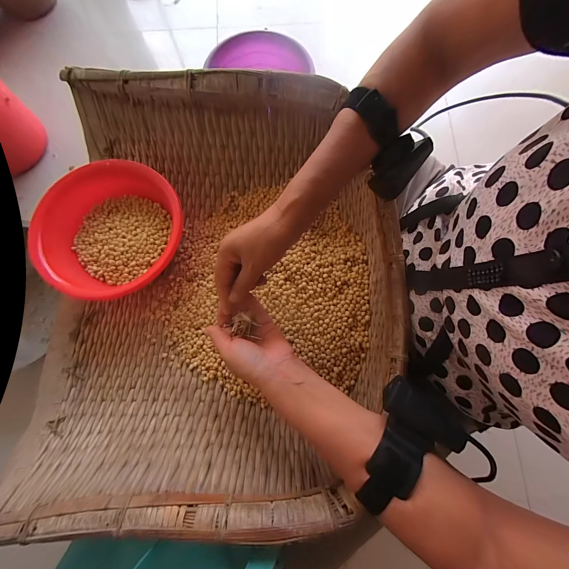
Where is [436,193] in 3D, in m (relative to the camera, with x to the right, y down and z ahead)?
(0.200, -0.120, 0.336)

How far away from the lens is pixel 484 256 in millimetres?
207

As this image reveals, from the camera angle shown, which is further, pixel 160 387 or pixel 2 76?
pixel 2 76

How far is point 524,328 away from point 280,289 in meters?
0.28

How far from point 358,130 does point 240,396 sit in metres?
0.38

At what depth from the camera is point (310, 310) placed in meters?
0.39

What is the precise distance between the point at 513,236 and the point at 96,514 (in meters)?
0.47

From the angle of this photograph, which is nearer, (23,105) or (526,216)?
(526,216)

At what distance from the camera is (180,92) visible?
0.37m

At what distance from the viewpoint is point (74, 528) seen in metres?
0.27

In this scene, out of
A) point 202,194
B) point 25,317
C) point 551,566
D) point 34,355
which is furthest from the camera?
point 25,317

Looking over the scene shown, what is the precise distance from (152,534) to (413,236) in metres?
0.44

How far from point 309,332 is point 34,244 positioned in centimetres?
43.6

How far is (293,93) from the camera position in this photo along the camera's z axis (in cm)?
34.8

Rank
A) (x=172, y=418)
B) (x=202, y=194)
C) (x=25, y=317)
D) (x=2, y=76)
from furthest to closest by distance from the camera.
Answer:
(x=2, y=76) > (x=25, y=317) > (x=202, y=194) > (x=172, y=418)

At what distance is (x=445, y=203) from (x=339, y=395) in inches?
10.21

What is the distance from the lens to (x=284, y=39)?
646mm

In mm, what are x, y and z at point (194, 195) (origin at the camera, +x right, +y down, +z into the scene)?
(-166, -162, 470)

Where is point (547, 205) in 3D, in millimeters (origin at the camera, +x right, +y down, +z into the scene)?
(167, -50, 163)

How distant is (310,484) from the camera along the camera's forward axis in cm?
30.2

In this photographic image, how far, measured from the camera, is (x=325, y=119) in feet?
1.20

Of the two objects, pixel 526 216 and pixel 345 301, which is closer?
pixel 526 216

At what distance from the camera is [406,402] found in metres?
0.24
